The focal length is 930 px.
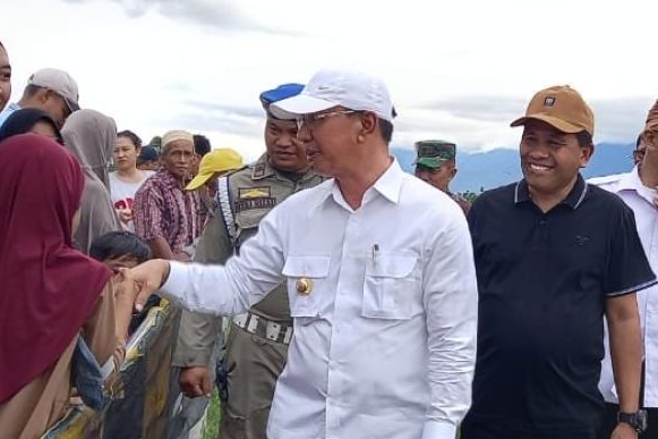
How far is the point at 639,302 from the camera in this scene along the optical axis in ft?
11.9

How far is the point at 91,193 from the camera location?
3773mm

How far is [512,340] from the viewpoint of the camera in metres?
3.09

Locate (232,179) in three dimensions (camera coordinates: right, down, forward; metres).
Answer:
(-0.41, -0.17, 4.06)

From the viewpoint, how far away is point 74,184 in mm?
2347

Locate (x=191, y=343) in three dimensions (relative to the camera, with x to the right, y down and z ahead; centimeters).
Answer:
(-56, 51, 395)

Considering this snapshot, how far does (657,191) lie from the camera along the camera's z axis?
361 centimetres

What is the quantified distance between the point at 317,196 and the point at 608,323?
3.80ft

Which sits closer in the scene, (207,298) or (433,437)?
(433,437)

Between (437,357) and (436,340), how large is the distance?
0.05 meters

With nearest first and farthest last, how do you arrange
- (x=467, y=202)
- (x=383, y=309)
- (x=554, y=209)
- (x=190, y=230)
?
(x=383, y=309) → (x=554, y=209) → (x=190, y=230) → (x=467, y=202)

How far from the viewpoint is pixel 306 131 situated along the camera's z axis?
2.75m

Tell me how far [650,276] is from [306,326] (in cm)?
125

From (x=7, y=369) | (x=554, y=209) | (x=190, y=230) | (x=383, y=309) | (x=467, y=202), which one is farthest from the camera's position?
(x=467, y=202)

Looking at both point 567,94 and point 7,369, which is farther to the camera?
point 567,94

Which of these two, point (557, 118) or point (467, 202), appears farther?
point (467, 202)

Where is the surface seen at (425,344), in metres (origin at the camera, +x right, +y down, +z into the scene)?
(0.29, 0.37, 2.73)

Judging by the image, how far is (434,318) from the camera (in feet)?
8.81

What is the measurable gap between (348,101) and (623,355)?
139 centimetres

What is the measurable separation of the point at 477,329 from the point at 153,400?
156 cm

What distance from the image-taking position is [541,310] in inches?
122

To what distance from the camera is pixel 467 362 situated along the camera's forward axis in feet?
8.73

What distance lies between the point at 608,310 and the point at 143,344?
181 centimetres
